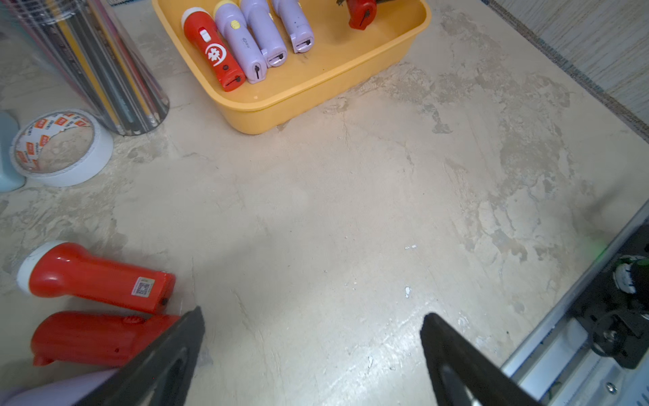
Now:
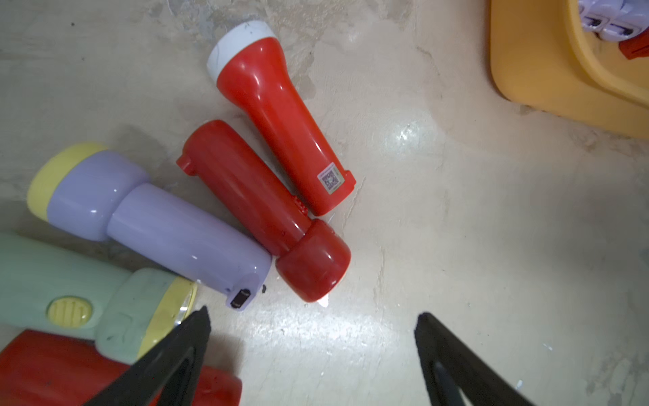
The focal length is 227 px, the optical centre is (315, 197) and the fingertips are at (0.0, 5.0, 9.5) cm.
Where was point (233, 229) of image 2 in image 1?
[86, 375]
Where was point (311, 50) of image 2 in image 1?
[111, 217]
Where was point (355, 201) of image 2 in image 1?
[194, 277]
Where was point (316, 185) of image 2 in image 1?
[134, 299]
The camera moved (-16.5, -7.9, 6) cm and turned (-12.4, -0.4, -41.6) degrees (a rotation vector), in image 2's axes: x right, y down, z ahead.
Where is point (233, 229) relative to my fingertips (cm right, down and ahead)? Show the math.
Match in image 1: (86, 375)
Lens distortion: small
Without the rotation = (86, 375) rotated by (12.4, 0.4, 41.6) degrees = (61, 135)
Shift in x = 61 - 233 = -172 px
Pixels from centre = 61 - 315 = -254 px
Depth = (focal length · move right - pixels from centre · move ahead) / shift = (227 · (-16.5) - (-254) · 6) / (-172) = (-3745.5 - (-1524)) / (-172) = -2221.5 / (-172) = 12.9 cm
Right of the camera = (x - centre x) · depth / focal length = (233 - 315) · 12.9 / 227 = -4.7 cm
Down from the camera = (y - centre y) · depth / focal length = (229 - 197) · 12.9 / 227 = 1.8 cm
From the fingertips = (right, down, depth) - fingertips = (-4.7, 1.8, 12.9) - (0.0, 5.0, 9.5) = (-4.7, -3.2, 3.4) cm
If I closed now, would that point be between the fingertips? no
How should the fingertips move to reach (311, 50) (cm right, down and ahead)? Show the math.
Match in image 1: (111, 217)
Lens distortion: small
Without the rotation = (111, 217) rotated by (12.4, 0.4, 41.6) degrees = (157, 21)
Shift in x = 157 - 311 = -154 px
Pixels from centre = 157 - 315 = -158 px
Depth = (focal length · move right - pixels from centre · move ahead) / shift = (227 · (-16.5) - (-158) · 6) / (-154) = (-3745.5 - (-948)) / (-154) = -2797.5 / (-154) = 18.2 cm
Right of the camera ≈ -0.3 cm
Down from the camera ≈ -11.0 cm
From the fingertips = (right, down, depth) - fingertips = (-0.3, -11.0, 18.2) - (0.0, 5.0, 9.5) = (-0.3, -16.0, 8.7) cm
If I closed now, would that point be between the fingertips? no
